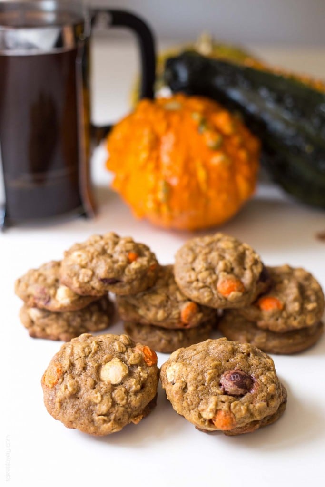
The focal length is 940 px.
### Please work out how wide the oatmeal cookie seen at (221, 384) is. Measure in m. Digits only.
0.07

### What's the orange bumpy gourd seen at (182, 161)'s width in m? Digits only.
0.11

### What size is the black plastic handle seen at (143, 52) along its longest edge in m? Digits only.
0.11

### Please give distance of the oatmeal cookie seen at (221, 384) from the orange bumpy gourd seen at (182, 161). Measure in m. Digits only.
0.23

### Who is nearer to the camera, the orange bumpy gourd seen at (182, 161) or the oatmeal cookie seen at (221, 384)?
oatmeal cookie

